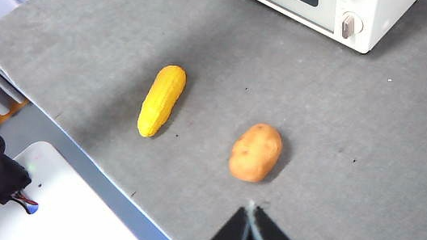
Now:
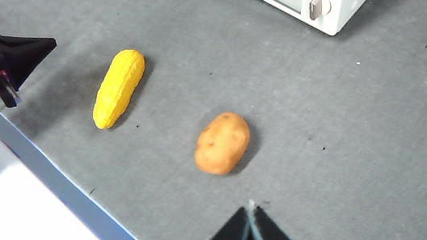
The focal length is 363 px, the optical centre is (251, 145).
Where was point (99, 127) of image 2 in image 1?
[143, 135]
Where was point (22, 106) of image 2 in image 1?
[74, 115]
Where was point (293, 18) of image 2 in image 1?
[327, 38]
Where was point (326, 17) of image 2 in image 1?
[358, 35]
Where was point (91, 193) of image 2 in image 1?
[132, 196]
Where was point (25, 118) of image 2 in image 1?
[76, 126]
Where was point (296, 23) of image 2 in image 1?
[329, 43]
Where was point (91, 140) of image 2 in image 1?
[135, 147]
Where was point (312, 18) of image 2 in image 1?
[345, 36]
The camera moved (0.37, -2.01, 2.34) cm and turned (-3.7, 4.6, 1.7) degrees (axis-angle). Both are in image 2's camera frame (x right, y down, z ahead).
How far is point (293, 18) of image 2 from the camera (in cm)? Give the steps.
Match in image 1: (327, 38)
Lens distortion: small
Without the rotation = (327, 38) rotated by (3.7, -4.6, -1.7) degrees = (295, 12)
Parallax in y = 12 - 18 = -6 px, too small to triangulate
Depth ≈ 60.4 cm
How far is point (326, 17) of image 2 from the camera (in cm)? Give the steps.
Match in image 1: (358, 35)
Lens distortion: small
Without the rotation = (358, 35) rotated by (3.7, -4.6, -1.7) degrees = (325, 9)
Parallax in y = 9 - 17 = -8 px, too small to triangulate
Depth ≈ 52.8 cm
